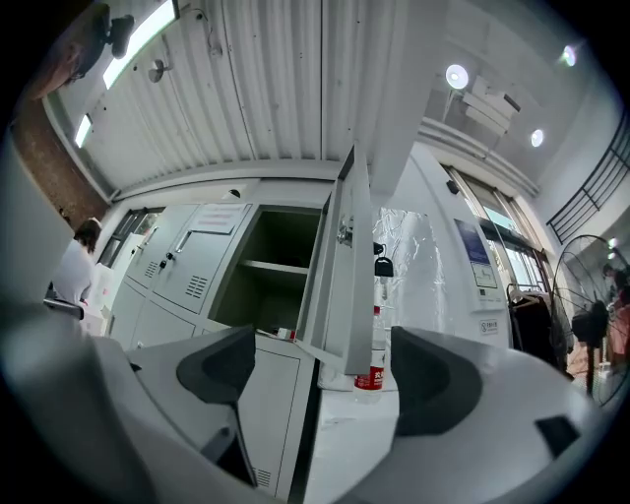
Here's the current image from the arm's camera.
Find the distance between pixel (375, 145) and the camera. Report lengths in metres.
Approx. 1.137 m.
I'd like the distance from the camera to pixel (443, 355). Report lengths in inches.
Approx. 1.5 in.
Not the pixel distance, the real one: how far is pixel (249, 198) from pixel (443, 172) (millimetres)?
Approx. 2530 mm.
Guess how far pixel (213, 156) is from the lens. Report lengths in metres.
Approx. 1.364 m.
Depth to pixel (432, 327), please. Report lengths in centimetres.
Approx. 36.7 cm.
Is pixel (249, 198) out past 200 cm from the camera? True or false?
False.
